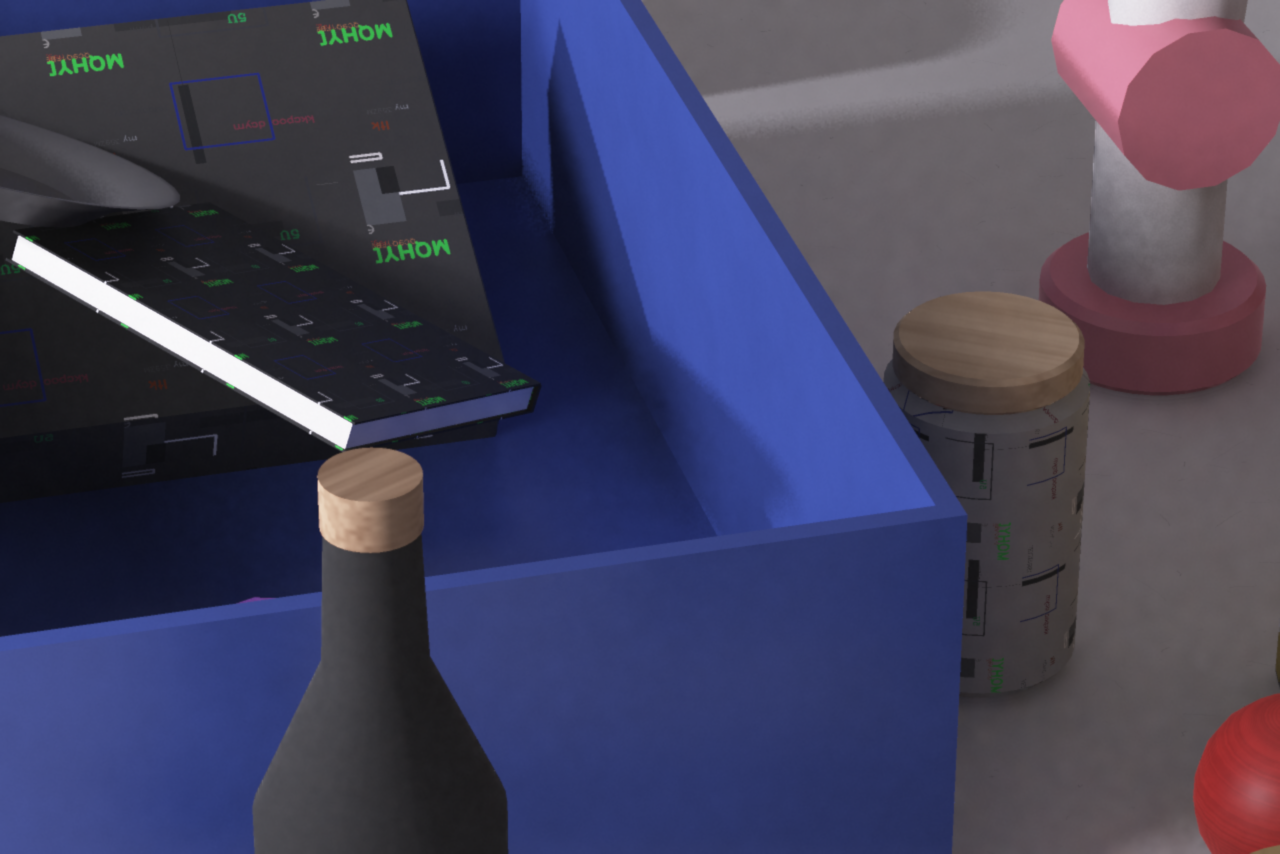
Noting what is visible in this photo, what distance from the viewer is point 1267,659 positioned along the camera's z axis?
1802mm

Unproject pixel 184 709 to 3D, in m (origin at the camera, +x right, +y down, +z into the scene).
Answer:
(-0.148, 0.092, 1.524)

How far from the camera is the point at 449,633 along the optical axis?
1.536 m

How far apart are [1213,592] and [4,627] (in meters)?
0.474

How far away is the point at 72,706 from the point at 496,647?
14.1 centimetres

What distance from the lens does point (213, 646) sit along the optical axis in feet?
4.969

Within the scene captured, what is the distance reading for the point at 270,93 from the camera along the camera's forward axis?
1967 millimetres

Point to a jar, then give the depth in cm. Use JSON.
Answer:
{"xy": [1004, 469], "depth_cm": 172.1}

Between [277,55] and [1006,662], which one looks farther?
[277,55]

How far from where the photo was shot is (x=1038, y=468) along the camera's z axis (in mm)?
1725

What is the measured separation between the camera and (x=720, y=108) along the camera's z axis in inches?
87.01

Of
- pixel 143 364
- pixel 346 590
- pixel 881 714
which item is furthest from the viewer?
pixel 143 364

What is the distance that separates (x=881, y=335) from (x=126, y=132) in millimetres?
337

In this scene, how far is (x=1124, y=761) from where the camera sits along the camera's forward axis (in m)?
1.742

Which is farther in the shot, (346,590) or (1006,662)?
(1006,662)

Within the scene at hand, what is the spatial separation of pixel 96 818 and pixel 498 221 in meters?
0.621

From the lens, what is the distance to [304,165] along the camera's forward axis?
1948 millimetres

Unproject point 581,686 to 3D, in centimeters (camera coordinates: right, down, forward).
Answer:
(-2.0, 8.7, 156.1)
